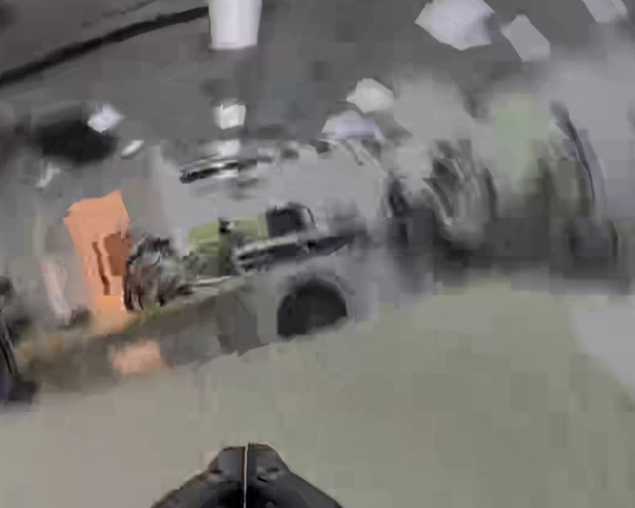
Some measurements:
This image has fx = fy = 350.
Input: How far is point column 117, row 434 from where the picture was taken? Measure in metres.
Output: That's 0.549 metres.
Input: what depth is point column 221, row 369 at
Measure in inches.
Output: 35.7 inches from the camera.
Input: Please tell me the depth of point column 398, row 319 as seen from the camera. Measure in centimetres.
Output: The camera is 114.0 centimetres from point column 398, row 319.
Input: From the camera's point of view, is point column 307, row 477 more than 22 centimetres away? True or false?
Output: True
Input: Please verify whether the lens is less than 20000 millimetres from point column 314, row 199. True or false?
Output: True
